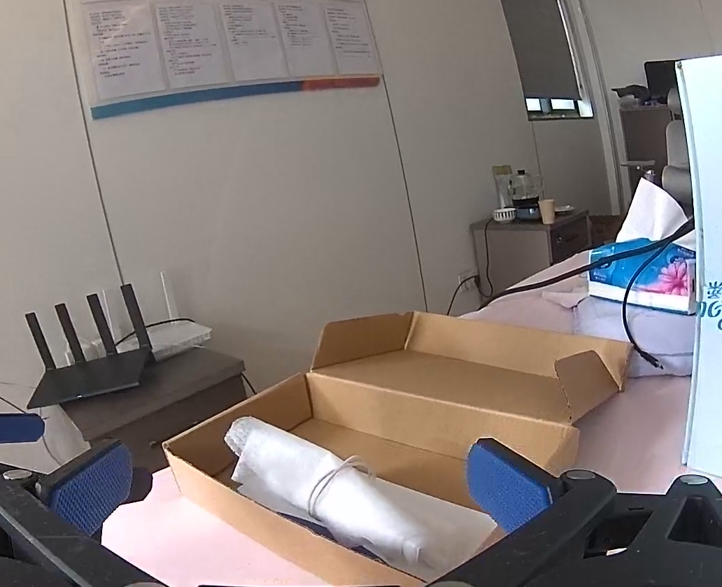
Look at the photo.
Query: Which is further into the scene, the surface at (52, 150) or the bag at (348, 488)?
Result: the surface at (52, 150)
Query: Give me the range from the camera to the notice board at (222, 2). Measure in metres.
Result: approximately 1.51m
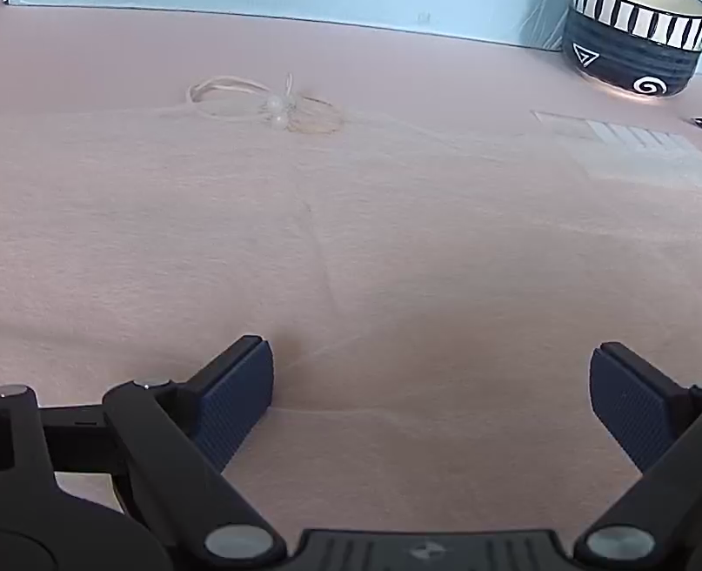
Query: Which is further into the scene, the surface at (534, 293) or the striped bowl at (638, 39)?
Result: the striped bowl at (638, 39)
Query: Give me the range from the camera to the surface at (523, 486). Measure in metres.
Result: approximately 0.15m
